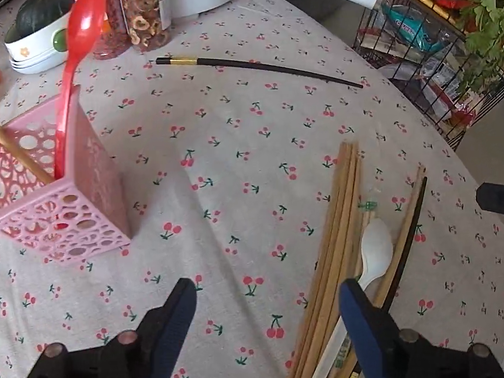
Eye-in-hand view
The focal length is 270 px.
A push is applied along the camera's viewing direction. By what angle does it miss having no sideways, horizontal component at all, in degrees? 28
